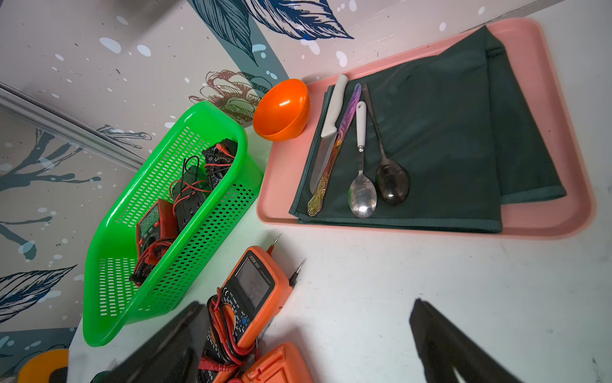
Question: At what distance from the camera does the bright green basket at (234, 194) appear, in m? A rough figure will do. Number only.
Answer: 0.34

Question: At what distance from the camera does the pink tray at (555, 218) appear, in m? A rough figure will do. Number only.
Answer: 0.19

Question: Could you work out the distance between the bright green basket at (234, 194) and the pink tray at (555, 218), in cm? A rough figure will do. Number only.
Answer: 37

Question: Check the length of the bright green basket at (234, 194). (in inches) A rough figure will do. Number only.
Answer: 15

